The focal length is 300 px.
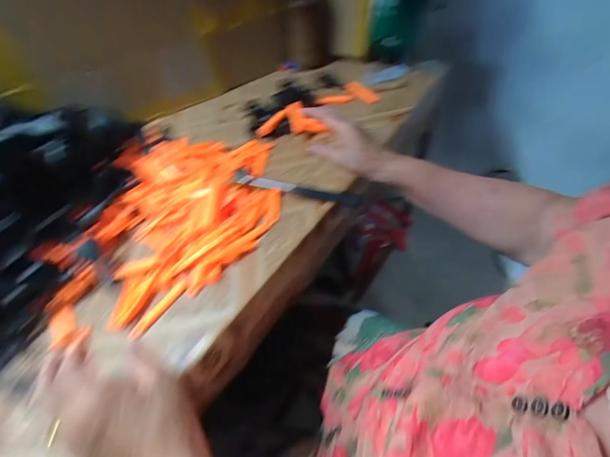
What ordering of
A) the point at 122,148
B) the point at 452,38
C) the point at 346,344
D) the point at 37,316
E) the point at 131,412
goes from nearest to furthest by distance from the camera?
the point at 131,412 < the point at 37,316 < the point at 346,344 < the point at 122,148 < the point at 452,38

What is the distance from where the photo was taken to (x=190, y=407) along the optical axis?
240mm

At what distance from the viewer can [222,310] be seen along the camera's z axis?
0.353 meters

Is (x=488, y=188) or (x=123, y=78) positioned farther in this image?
(x=123, y=78)

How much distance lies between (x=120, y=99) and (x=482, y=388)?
0.897m

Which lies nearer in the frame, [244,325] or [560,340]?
[560,340]

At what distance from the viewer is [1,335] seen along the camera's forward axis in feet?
1.131

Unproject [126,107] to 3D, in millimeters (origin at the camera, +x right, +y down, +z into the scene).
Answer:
(-453, -307, 753)

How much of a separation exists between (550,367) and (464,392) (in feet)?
0.193

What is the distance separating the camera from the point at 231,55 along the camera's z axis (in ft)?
3.384

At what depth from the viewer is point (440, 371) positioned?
0.234 meters

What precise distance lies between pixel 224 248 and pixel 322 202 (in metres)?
0.161

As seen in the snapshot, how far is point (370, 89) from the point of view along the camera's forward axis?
2.347 feet

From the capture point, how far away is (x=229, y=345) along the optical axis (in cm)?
34.3

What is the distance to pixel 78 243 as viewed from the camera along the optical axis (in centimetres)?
40.6

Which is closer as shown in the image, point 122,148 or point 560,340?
point 560,340

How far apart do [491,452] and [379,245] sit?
0.967 meters

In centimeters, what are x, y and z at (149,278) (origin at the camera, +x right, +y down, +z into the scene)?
(-19.9, 6.5, 38.2)

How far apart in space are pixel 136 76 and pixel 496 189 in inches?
30.10

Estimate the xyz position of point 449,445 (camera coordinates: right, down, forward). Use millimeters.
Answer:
(98, 147, 201)

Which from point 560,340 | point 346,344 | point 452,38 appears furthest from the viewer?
point 452,38

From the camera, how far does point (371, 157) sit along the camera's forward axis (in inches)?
15.47

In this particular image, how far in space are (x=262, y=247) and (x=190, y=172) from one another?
20.4 centimetres
